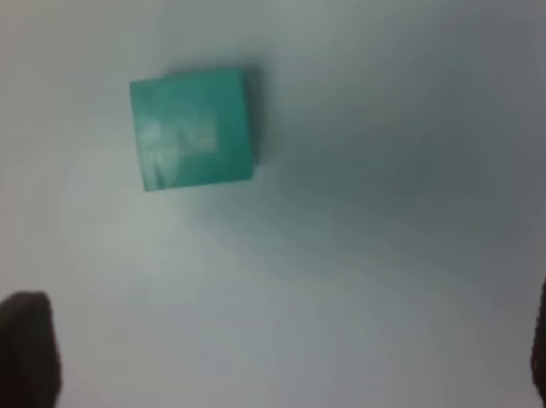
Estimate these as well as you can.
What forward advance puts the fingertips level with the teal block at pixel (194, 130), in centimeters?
Approximately 11.5cm.
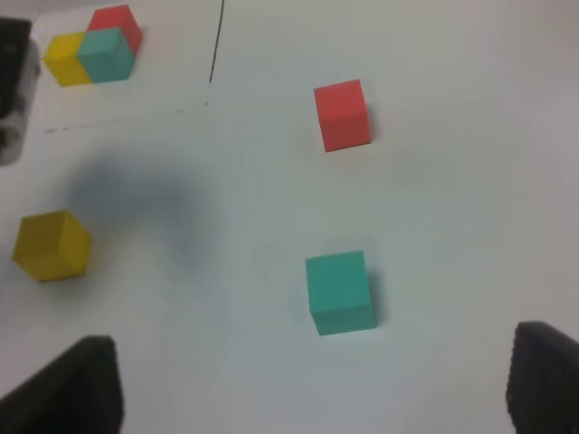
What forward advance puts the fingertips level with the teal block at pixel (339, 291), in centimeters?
Approximately 20.6cm.
